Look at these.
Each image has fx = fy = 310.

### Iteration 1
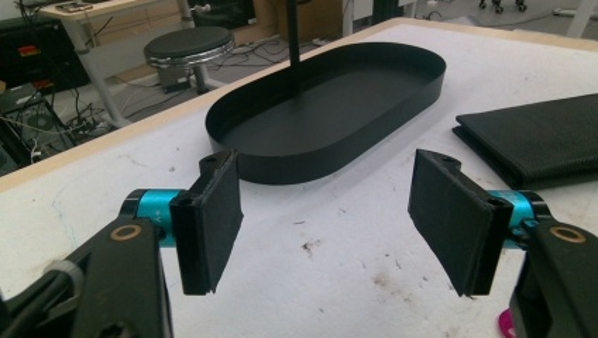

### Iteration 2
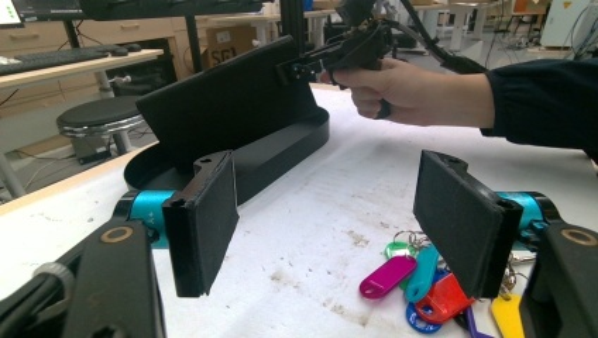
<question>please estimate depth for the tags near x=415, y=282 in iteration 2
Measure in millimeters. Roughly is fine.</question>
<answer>~201 mm</answer>
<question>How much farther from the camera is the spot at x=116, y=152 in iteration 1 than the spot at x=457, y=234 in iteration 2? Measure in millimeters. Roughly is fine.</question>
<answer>235 mm</answer>
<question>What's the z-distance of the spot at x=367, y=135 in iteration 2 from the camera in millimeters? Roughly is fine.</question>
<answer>~443 mm</answer>
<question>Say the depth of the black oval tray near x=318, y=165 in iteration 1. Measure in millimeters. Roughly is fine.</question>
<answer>~247 mm</answer>
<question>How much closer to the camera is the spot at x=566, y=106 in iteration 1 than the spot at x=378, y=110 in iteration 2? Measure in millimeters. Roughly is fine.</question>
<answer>101 mm</answer>
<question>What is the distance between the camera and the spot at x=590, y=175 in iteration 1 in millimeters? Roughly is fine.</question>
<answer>~232 mm</answer>
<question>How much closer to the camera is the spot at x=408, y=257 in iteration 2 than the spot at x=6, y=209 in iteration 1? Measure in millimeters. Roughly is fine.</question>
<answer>43 mm</answer>
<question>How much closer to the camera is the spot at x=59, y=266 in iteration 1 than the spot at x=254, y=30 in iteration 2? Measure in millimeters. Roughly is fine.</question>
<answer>2504 mm</answer>
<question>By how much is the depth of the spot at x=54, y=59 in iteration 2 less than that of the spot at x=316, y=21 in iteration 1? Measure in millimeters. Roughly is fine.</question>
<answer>1222 mm</answer>
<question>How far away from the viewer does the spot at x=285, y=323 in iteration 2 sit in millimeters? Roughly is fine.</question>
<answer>~193 mm</answer>
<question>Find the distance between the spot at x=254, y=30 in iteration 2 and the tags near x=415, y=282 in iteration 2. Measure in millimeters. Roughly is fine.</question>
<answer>~2709 mm</answer>
